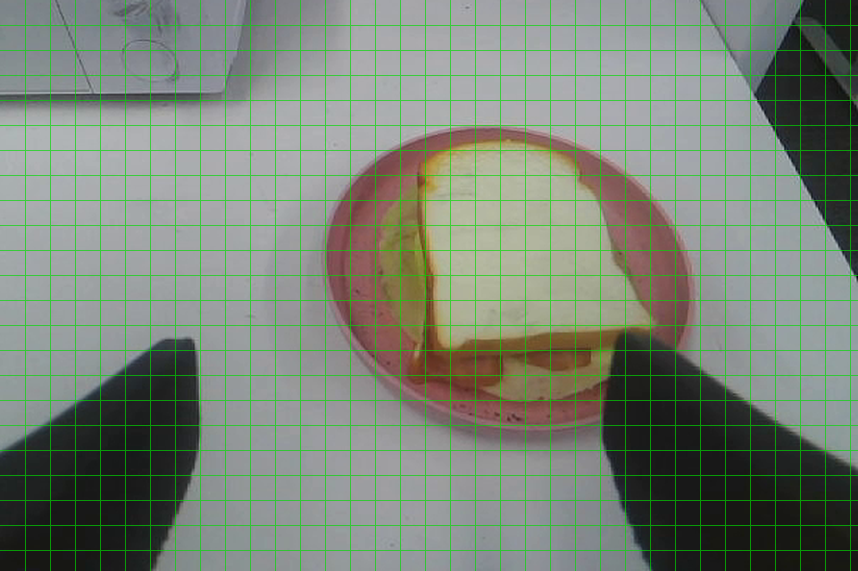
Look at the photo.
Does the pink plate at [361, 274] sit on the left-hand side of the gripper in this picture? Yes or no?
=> Yes
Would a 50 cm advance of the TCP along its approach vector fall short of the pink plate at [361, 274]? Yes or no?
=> No
